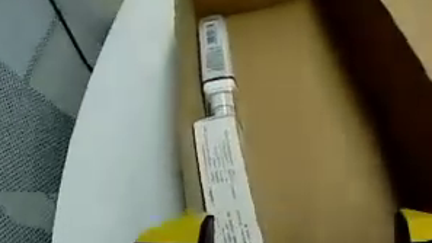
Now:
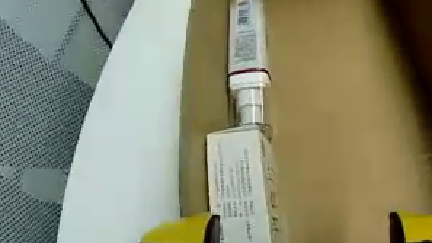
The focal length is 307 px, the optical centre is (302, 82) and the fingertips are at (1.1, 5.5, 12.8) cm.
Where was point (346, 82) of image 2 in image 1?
[298, 85]
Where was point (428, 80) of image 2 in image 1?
[367, 83]
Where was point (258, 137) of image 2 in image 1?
[234, 124]
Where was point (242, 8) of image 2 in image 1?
[209, 29]
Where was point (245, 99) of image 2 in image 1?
[218, 101]
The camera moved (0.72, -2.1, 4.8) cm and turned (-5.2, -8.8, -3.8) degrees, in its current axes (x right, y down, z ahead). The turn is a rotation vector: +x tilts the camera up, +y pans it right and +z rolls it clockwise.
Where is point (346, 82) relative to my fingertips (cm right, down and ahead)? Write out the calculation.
In image 1: (298, 85)
Lens distortion: small
Corrected for the turn = (298, 85) rotated by (5.2, 8.8, 3.8) degrees = (346, 58)
Disparity in y = 58 - 82 = -24 px
Pixels from centre = 58 - 82 = -24 px
Depth = (focal length · move down - pixels from centre · move ahead) / disparity = (307 · (-2.1) - (-24) · 4.8) / (-24) = (-644.7 - (-115.2)) / (-24) = -529.5 / (-24) = 22.1 cm
Right of the camera = (x - centre x) · depth / focal length = (346 - 302) · 22.1 / 307 = 3.2 cm
Down from the camera = (y - centre y) · depth / focal length = (82 - 82) · 22.1 / 307 = 0.0 cm
From the fingertips = (right, down, depth) - fingertips = (3.2, 0.0, 22.1) - (1.1, 5.5, 12.8) = (2.1, -5.5, 9.3) cm
Would the fingertips close on that exact spot? no
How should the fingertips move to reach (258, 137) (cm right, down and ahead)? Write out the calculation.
In image 1: (234, 124)
Lens distortion: small
Corrected for the turn = (234, 124) rotated by (5.2, 8.8, 3.8) degrees = (281, 92)
Disparity in y = 92 - 137 = -45 px
Pixels from centre = 92 - 82 = 10 px
Depth = (focal length · move down - pixels from centre · move ahead) / disparity = (307 · (-2.1) - 10 · 4.8) / (-45) = (-644.7 - 48) / (-45) = -692.7 / (-45) = 15.4 cm
Right of the camera = (x - centre x) · depth / focal length = (258 - 302) · 15.4 / 307 = -2.2 cm
Down from the camera = (y - centre y) · depth / focal length = (137 - 82) · 15.4 / 307 = 2.8 cm
From the fingertips = (right, down, depth) - fingertips = (-2.2, 2.8, 15.4) - (1.1, 5.5, 12.8) = (-3.3, -2.7, 2.6) cm
Would the fingertips close on that exact spot? no
